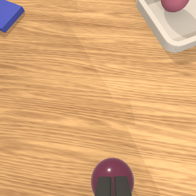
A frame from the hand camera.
Camera distance of the spot at <136, 50> (centimeters)? Roughly 21.7 cm from the viewpoint.
Is the tile at <1, 15> more in the foreground than the ball at <112, 170>? No
Checking: how far is the tray at <188, 22> from the ball at <112, 170> (centimeters)? Just about 22.8 cm.
Depth reading at the spot at <76, 76> (centimeters)? Maybe 21.1 cm.
